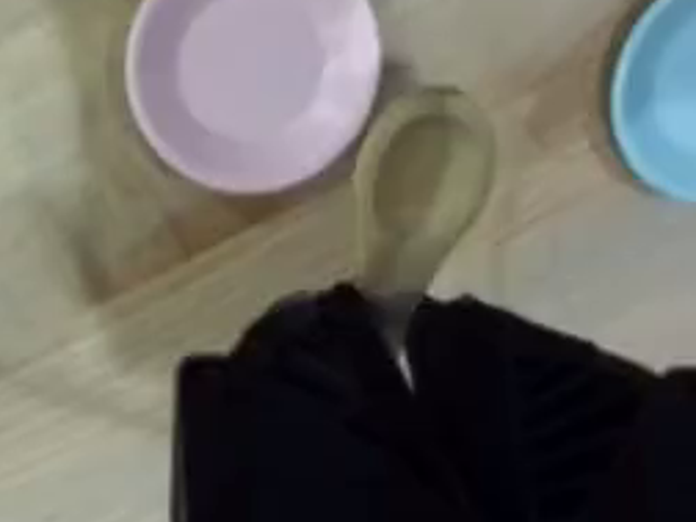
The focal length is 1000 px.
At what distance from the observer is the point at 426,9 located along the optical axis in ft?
1.08

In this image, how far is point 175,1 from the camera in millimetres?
299

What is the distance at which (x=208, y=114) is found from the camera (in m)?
0.32

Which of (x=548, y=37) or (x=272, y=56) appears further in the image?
(x=548, y=37)

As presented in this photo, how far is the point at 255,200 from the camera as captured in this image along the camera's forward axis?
1.097 feet

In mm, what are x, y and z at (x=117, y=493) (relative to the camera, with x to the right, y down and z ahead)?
(-83, 84, 357)

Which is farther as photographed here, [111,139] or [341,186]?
[341,186]

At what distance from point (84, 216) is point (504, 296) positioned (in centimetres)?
15.0

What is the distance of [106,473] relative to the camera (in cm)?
35.3

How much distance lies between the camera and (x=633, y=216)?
37.3 cm

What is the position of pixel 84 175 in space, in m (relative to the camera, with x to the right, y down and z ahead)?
(-0.085, -0.028, 0.317)

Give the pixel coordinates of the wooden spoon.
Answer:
[421, 194]

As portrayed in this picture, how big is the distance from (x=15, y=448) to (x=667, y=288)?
239mm

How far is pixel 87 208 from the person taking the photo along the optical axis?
0.32 metres

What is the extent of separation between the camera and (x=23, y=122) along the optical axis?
1.005 ft

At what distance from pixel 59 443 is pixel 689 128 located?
24.0 centimetres

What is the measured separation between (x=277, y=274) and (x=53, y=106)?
0.312ft
